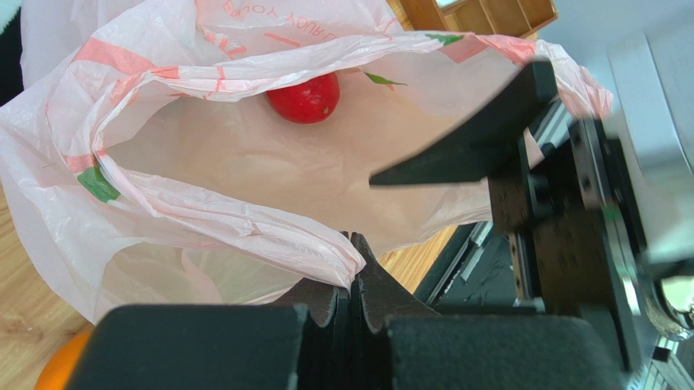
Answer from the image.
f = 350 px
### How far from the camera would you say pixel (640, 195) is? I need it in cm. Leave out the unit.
13

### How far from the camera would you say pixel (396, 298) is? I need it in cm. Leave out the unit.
8

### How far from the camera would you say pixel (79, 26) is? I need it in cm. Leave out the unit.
27

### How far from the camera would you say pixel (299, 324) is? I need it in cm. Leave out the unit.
3

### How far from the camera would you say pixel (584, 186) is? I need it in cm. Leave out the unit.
14

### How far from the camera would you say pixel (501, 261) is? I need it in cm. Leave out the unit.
53

